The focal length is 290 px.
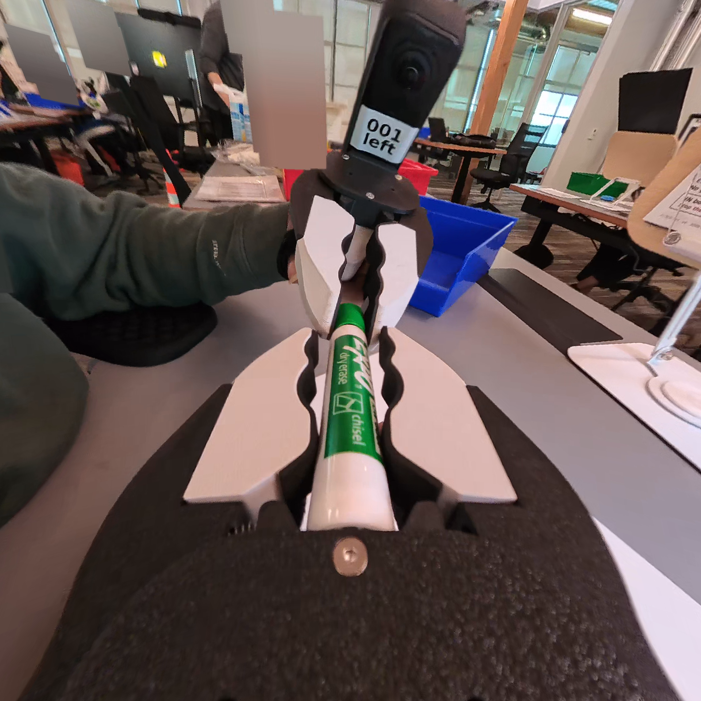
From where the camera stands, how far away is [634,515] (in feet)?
0.761

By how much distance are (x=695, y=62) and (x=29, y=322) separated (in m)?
6.065

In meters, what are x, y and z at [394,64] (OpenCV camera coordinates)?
(0.023, -0.150, 0.154)

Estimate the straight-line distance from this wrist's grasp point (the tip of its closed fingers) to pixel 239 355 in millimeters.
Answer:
230

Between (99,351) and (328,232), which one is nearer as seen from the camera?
(328,232)

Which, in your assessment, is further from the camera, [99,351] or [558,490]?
[99,351]

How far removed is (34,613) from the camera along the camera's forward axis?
0.159m

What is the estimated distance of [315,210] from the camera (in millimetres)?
169

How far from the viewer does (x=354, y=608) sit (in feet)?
0.143

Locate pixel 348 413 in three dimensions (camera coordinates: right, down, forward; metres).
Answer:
(0.000, 0.017, 0.079)

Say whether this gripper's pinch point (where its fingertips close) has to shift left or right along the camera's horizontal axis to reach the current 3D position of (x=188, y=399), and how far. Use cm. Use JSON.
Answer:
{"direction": "left", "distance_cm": 15.4}

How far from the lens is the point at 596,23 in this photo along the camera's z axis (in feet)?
12.980

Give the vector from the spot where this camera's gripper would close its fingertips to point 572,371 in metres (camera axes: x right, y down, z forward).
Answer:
(0.279, 0.035, 0.225)

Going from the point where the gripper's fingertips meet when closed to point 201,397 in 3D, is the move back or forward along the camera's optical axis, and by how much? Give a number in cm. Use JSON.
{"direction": "forward", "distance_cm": 13.9}

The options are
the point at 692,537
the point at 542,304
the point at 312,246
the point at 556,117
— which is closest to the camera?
the point at 312,246

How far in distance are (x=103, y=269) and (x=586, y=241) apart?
4984 mm

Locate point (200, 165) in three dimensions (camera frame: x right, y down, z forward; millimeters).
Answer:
(-1437, -1781, 2827)

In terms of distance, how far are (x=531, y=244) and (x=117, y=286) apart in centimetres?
271.5

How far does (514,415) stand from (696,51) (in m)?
5.815

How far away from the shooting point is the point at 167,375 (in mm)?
302

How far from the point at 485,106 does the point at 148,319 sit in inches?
193.23

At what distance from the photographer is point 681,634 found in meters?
0.176

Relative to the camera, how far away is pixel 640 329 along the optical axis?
0.474m

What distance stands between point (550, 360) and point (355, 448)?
16.06 inches

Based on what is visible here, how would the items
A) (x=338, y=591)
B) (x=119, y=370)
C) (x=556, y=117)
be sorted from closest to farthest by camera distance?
1. (x=338, y=591)
2. (x=119, y=370)
3. (x=556, y=117)

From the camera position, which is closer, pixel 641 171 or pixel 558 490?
pixel 558 490

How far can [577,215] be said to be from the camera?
1.756 m
